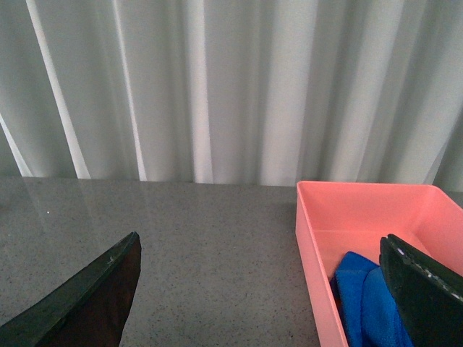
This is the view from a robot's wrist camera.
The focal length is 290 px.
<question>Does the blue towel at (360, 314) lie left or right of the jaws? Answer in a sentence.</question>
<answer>The blue towel at (360, 314) is positioned to the gripper's right.</answer>
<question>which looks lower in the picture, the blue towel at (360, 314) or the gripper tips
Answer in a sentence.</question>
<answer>The blue towel at (360, 314) is lower in the picture.</answer>
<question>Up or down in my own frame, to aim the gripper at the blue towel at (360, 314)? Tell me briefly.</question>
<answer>Move down.</answer>
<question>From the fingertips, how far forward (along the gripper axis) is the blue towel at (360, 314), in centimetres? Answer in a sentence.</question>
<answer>The axial distance from the jaws to the blue towel at (360, 314) is 13.5 cm.</answer>
